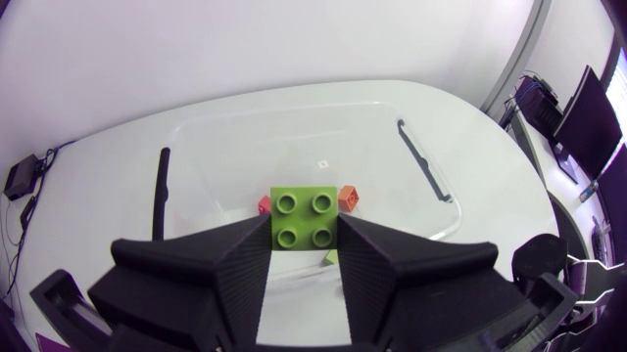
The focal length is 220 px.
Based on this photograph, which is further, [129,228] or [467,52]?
[467,52]

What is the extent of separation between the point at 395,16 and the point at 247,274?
2.216 ft

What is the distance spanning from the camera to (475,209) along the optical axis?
385mm

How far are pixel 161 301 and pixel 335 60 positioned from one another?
628 millimetres

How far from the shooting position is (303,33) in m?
0.474

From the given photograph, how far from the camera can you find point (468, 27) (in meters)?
0.572

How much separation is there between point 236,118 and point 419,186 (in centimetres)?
22.7

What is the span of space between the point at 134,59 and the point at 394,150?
0.547 m

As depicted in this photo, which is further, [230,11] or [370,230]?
[230,11]

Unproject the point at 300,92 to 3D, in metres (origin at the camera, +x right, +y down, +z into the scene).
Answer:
(-0.010, -0.176, 0.564)

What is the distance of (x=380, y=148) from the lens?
304mm

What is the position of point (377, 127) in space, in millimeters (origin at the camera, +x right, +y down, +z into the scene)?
(102, -44, 294)

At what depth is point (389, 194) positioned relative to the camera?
0.303 meters

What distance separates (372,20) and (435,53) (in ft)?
1.114

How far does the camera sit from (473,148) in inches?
20.17

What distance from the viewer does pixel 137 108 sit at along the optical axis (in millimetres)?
446

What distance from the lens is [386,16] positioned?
0.487m

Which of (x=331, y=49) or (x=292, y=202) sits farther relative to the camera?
(x=331, y=49)

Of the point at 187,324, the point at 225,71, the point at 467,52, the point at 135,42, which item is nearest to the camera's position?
the point at 187,324

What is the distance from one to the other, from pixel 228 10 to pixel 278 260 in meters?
0.481

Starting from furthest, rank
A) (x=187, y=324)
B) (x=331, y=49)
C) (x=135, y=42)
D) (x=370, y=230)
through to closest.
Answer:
(x=331, y=49), (x=135, y=42), (x=370, y=230), (x=187, y=324)

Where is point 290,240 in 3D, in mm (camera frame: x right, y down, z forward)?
(-6, 37, 96)

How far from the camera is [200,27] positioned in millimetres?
374
